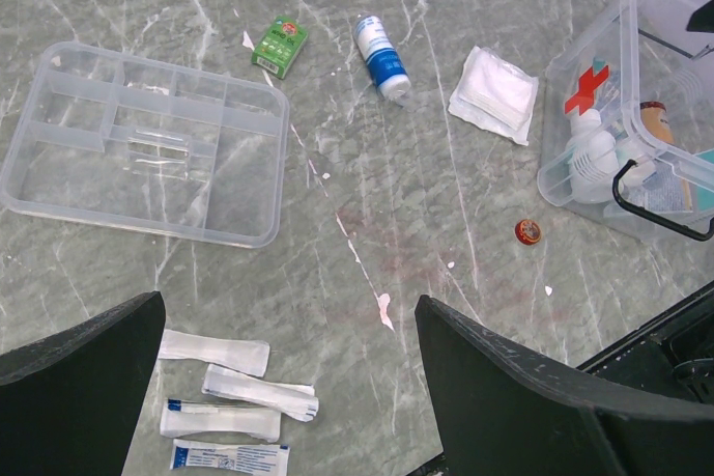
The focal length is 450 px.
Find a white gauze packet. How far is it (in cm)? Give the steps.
Location: (260, 460)
Edges: (173, 450), (286, 465)
Apparent size = sqrt((286 - 173)**2 + (465 - 450)**2) = 114 px
Actual size ~ 8.0 cm
Distance = focal length * actual size / apparent size = 450 * 8.0 / 114 = 31.6 cm
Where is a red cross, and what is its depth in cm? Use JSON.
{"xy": [580, 101], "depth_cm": 48.9}
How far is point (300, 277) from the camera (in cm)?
37.6
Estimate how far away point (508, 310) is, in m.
0.416
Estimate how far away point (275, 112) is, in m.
0.426
